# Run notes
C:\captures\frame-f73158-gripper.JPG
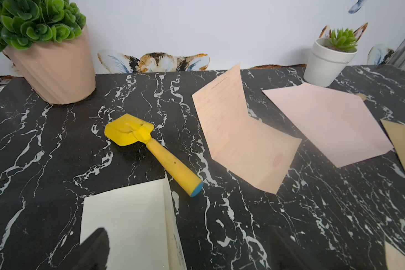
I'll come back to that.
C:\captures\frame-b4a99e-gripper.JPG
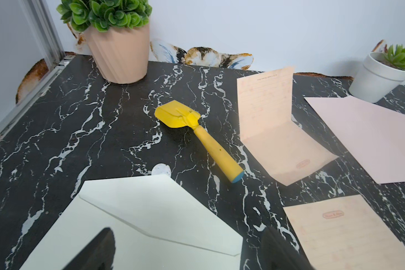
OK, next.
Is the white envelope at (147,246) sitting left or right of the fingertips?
left
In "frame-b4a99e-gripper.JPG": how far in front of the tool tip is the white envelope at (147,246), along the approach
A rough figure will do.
~7 centimeters
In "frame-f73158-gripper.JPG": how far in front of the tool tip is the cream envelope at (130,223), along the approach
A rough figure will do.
~9 centimeters
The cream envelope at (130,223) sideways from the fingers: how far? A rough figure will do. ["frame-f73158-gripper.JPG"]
7 centimeters left
